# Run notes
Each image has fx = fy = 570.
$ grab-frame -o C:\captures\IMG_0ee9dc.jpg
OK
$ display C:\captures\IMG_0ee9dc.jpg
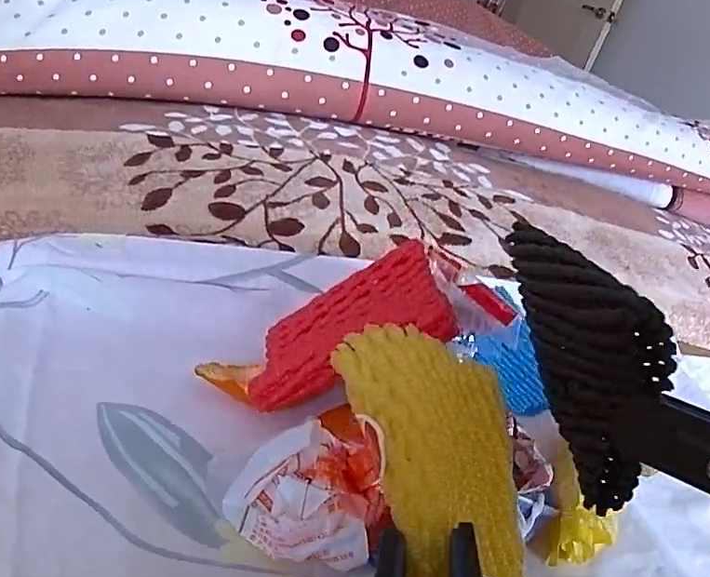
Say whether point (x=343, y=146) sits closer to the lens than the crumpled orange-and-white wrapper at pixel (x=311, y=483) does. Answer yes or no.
No.
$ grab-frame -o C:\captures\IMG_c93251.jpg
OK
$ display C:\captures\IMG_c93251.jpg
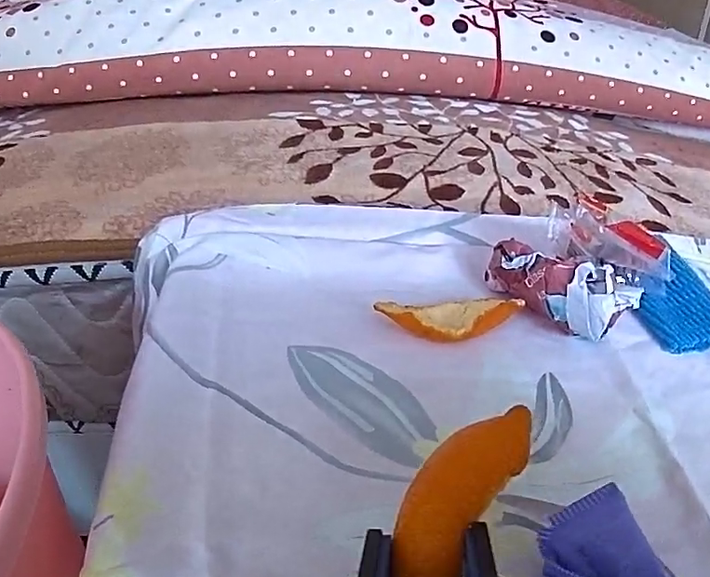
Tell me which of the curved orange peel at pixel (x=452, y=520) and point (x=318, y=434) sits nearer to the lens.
curved orange peel at pixel (x=452, y=520)
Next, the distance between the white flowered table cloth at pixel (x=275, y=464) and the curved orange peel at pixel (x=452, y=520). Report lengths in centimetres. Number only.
11
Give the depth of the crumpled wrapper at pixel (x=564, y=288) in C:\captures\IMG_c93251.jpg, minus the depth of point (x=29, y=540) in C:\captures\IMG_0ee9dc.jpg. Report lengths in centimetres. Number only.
10
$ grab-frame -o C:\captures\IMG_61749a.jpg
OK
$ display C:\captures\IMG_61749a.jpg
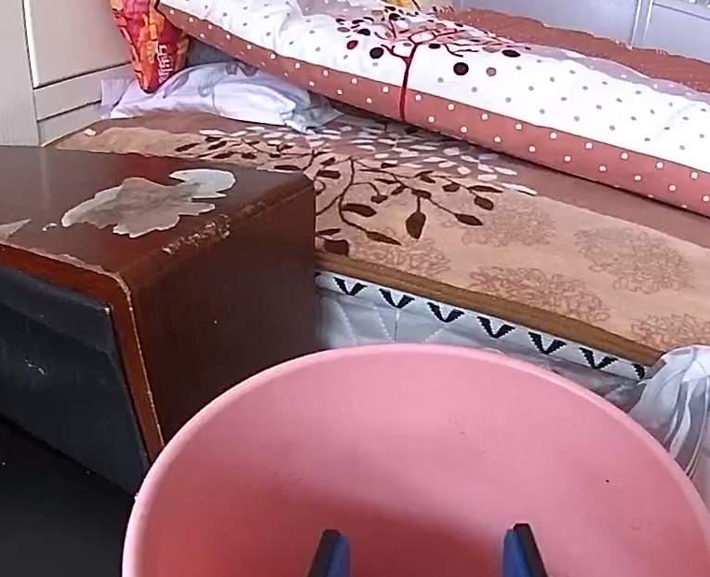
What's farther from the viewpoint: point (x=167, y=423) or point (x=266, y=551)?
point (x=167, y=423)
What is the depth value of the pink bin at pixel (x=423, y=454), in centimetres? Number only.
30
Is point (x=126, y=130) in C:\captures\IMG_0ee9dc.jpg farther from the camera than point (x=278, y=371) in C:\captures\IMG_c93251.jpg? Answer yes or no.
Yes.
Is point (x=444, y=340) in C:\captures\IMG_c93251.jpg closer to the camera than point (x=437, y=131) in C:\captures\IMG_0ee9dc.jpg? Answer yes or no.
Yes.
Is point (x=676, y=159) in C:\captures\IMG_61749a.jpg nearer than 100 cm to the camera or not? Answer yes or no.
Yes.
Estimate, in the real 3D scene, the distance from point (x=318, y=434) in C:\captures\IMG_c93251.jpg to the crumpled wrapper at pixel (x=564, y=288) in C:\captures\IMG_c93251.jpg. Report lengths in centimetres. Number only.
14
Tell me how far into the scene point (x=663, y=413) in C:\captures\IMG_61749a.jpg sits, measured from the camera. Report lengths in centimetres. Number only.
33
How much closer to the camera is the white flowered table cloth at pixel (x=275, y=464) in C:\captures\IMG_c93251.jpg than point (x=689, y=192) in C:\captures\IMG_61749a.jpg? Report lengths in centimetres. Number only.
31
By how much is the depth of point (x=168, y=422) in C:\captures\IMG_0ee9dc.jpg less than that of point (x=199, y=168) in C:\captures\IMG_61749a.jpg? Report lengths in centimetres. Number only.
17
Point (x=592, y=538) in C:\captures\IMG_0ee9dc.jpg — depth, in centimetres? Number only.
21
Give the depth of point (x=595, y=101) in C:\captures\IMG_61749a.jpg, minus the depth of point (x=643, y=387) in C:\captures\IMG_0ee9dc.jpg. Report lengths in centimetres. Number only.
40
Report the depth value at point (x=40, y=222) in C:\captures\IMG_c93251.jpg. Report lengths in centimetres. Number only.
37
